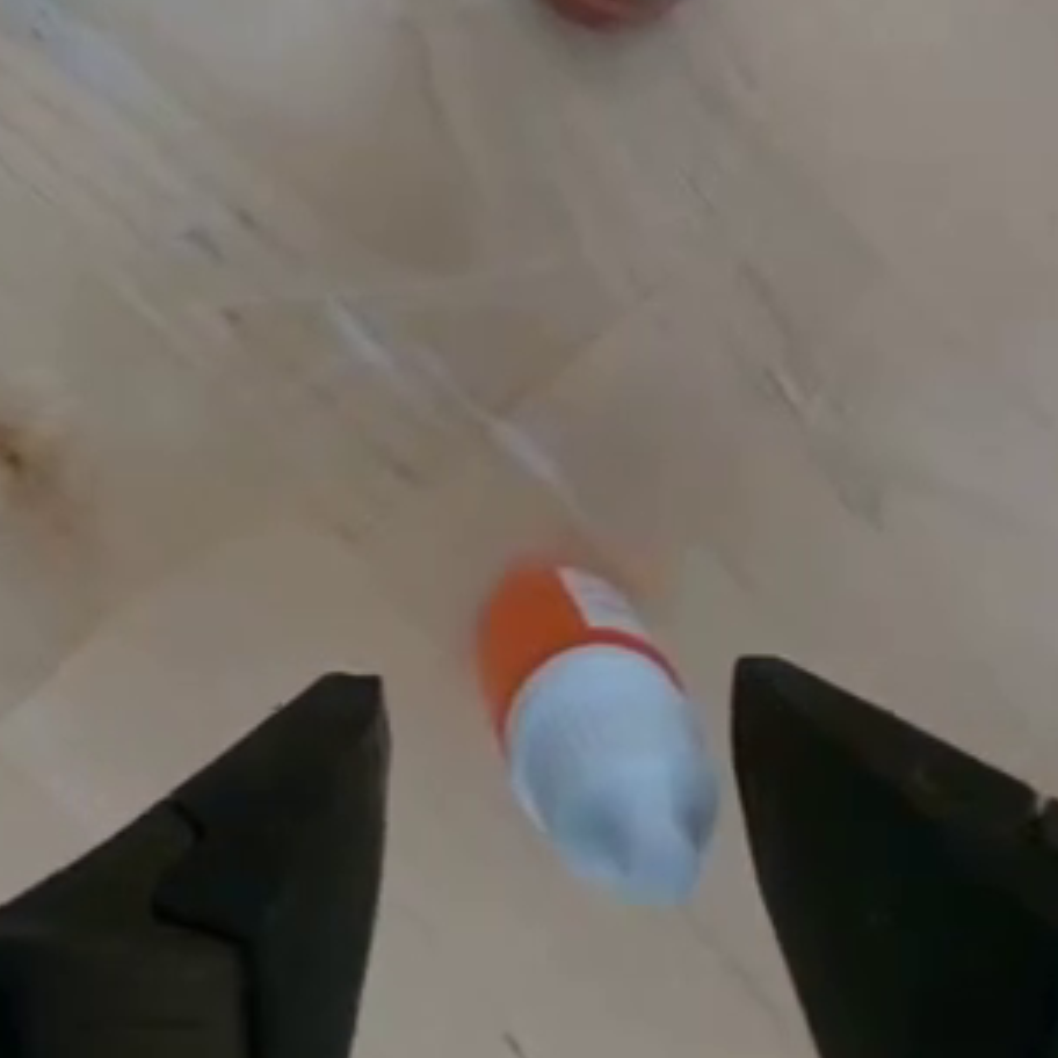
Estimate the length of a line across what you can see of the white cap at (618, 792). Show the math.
True size ≈ 2.3 cm
Edges: (569, 653), (657, 903)
Size in the image = √((657 - 569)² + (903 - 653)²) = 265 px
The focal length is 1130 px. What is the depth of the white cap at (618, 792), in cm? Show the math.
Depth = focal length × true size / size in the image = 1130 × 2.3 / 265 = 9.8 cm
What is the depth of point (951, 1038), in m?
0.07
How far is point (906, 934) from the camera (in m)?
0.07
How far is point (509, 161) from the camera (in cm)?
11.8
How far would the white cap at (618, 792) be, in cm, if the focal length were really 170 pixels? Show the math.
Depth = focal length × true size / size in the image = 170 × 2.3 / 265 = 1.5 cm
